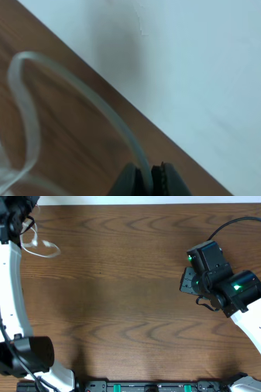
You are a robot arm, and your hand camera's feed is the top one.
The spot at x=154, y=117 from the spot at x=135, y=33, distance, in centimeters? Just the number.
19.1

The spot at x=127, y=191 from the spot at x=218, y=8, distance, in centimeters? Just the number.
28.9

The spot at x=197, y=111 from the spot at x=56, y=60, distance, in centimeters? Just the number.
28.0

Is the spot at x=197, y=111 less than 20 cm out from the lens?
no

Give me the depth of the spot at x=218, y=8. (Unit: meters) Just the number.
0.300

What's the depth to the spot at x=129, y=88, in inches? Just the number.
19.4

